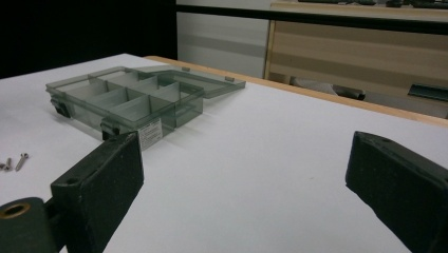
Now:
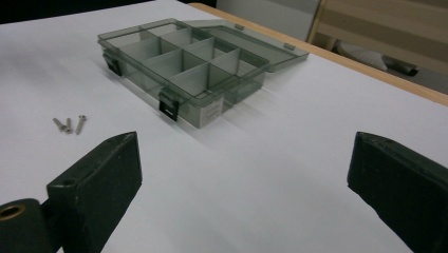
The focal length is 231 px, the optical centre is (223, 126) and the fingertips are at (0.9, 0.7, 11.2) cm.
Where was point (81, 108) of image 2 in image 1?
[24, 148]
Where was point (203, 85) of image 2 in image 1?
[146, 114]
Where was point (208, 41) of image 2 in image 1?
[151, 80]
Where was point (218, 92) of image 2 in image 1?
[154, 115]
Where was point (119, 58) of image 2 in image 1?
[66, 101]
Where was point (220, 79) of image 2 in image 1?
[160, 107]
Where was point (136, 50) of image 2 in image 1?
[84, 93]
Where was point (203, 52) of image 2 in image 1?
[147, 89]
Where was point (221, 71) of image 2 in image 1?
[160, 100]
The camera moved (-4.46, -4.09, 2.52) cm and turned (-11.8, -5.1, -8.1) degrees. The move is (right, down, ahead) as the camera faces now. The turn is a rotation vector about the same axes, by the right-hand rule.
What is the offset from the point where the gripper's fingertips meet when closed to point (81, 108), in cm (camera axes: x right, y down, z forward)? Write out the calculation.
Same point in image 1: (24, 148)
Lens distortion: small
Corrected for the turn = (24, 148) rotated by (11.8, 5.1, 8.1) degrees = (57, 75)
Disparity in y = 75 - 108 = -33 px
Pixels from centre = 75 - 126 = -51 px
Depth = (focal length * move down - pixels from centre * move ahead) / disparity = (231 * (-4.09) - (-51) * 2.52) / (-33) = (-944.79 - (-128.52)) / (-33) = -816.27 / (-33) = 24.7 cm
Right of the camera ~ -15.4 cm
Down from the camera ~ -1.9 cm
Offset = (right, down, depth) - fingertips = (-15.4, -1.9, 24.7) - (0.9, 0.7, 11.2) = (-16.3, -2.6, 13.5) cm
Between the fingers? no
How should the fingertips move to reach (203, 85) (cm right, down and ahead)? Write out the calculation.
Same point in image 1: (146, 114)
Lens distortion: small
Corrected for the turn = (146, 114) rotated by (11.8, 5.1, 8.1) degrees = (172, 57)
Disparity in x = 172 - 203 = -31 px
Pixels from centre = 172 - 223 = -51 px
Depth = (focal length * move right - pixels from centre * move ahead) / disparity = (231 * (-4.46) - (-51) * 2.52) / (-31) = (-1030.26 - (-128.52)) / (-31) = -901.74 / (-31) = 29.1 cm
Right of the camera = (x - centre x) * depth / focal length = (203 - 223) * 29.1 / 231 = -2.5 cm
Down from the camera = (y - centre y) * depth / focal length = (85 - 126) * 29.1 / 231 = -5.2 cm
Offset = (right, down, depth) - fingertips = (-2.5, -5.2, 29.1) - (0.9, 0.7, 11.2) = (-3.4, -5.9, 17.9) cm
Between the fingers? no
